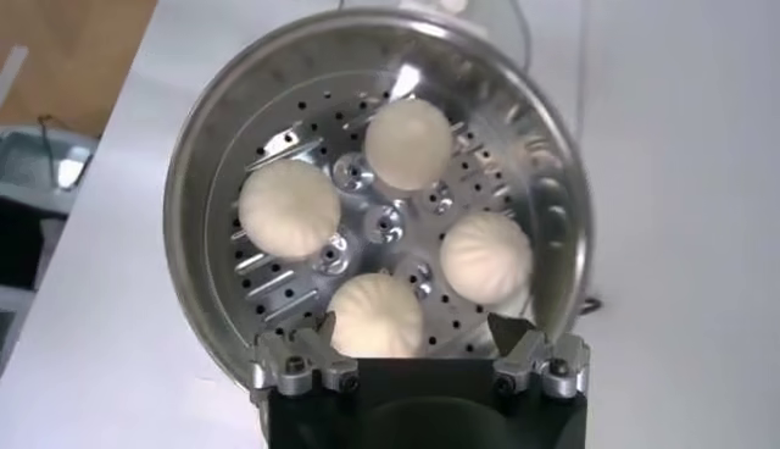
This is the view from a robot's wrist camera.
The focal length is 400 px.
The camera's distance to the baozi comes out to 31.3 cm.
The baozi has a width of 7.3 cm.
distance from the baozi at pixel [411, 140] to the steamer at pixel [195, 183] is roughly 16.0 cm
